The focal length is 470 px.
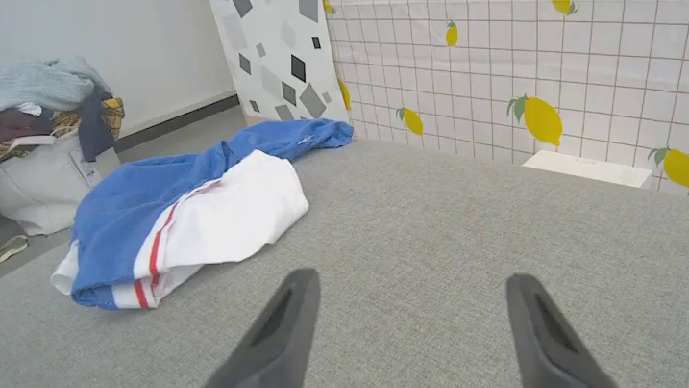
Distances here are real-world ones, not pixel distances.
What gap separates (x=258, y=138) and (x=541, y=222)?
342 millimetres

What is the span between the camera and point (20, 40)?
1638mm

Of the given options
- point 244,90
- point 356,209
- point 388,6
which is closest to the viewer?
point 356,209

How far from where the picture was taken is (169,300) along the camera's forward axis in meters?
0.336

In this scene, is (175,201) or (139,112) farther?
(139,112)

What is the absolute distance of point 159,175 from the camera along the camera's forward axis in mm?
470

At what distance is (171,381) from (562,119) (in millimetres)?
838

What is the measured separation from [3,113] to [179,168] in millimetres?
1038

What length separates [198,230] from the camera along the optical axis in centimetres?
35.4

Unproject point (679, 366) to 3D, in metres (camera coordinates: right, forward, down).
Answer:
(0.156, 0.199, 0.080)

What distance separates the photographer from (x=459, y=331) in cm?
24.7

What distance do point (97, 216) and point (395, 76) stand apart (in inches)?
34.35

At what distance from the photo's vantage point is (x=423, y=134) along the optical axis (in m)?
1.162

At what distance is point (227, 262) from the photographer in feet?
1.189

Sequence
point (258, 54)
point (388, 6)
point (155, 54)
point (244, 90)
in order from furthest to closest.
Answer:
point (155, 54)
point (244, 90)
point (258, 54)
point (388, 6)

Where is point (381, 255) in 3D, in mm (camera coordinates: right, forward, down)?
(26, 328, 43)

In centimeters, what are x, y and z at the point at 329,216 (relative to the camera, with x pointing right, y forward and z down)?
(-1.1, 39.3, 1.9)

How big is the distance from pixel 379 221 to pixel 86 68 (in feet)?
4.300

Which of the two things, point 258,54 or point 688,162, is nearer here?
point 688,162

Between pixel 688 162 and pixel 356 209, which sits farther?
pixel 688 162

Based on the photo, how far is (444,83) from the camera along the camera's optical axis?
3.442 feet

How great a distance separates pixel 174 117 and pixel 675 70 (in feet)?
5.812

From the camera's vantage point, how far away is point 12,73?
1309mm
